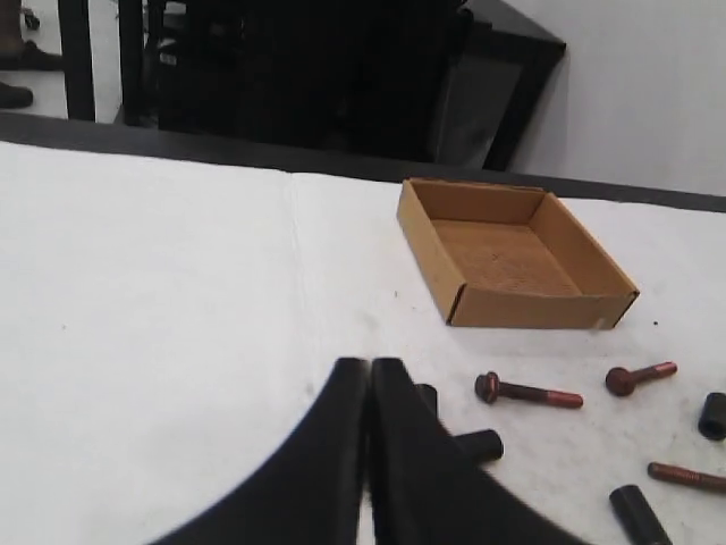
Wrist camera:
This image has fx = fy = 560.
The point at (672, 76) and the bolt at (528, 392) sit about 999 mm from each other.
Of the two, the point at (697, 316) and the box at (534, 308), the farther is the point at (697, 316).
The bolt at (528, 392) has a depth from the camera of 365 mm.
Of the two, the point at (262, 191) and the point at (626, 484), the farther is the point at (262, 191).
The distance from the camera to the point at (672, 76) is 1114 mm.
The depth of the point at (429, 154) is 2300 mm.
